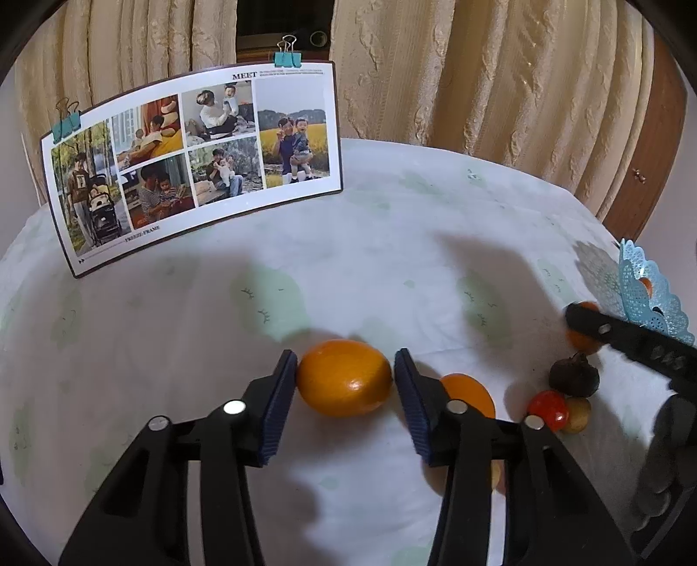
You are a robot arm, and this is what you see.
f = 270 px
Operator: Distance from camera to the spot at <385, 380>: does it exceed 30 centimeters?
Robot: No.
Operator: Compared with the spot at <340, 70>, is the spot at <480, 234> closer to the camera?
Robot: Yes.
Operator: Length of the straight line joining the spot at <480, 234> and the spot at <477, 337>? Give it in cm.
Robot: About 13.1 centimeters.
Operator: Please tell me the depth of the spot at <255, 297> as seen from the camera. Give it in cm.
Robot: About 16.8 centimeters.
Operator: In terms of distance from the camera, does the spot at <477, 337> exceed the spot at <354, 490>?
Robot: Yes.
